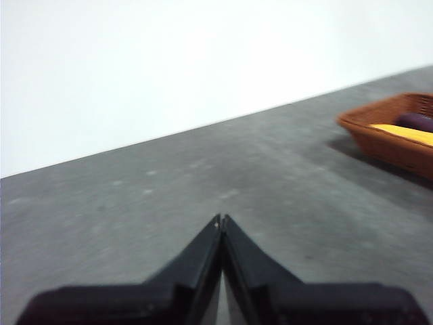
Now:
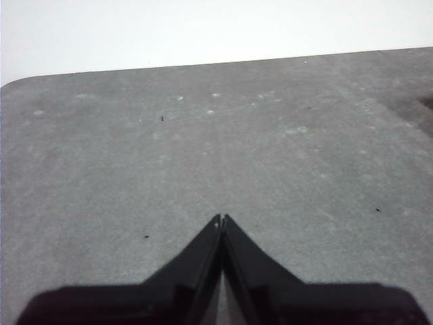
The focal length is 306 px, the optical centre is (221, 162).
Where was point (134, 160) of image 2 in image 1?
[76, 262]
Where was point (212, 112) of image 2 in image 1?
[150, 192]
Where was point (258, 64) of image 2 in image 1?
[187, 135]
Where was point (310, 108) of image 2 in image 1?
[238, 170]
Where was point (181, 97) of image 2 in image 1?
[117, 182]
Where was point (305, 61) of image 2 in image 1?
[228, 124]
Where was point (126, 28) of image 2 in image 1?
[52, 126]
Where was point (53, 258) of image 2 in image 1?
out of view
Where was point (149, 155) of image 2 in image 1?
[91, 252]
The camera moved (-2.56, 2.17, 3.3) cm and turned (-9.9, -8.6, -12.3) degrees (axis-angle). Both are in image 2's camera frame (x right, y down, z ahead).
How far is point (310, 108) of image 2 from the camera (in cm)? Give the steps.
In image 1: (238, 170)
Lens distortion: small
Corrected for the turn = (238, 170) rotated by (9.9, 8.6, 12.3) degrees = (289, 125)
Disparity in x = 289 - 310 = -21 px
Pixels from centre = 289 - 221 = 68 px
Depth = (focal length * move right - pixels from centre * move ahead) / disparity = (306 * (-2.56) - 68 * 3.3) / (-21) = (-783.36 - 224.4) / (-21) = -1007.76 / (-21) = 48.0 cm
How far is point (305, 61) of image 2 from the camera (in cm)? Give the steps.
In image 1: (228, 124)
Lens distortion: small
Corrected for the turn = (228, 124) rotated by (9.9, 8.6, 12.3) degrees = (290, 75)
Disparity in x = 290 - 305 = -15 px
Pixels from centre = 290 - 221 = 69 px
Depth = (focal length * move right - pixels from centre * move ahead) / disparity = (306 * (-2.56) - 69 * 3.3) / (-15) = (-783.36 - 227.7) / (-15) = -1011.06 / (-15) = 67.4 cm
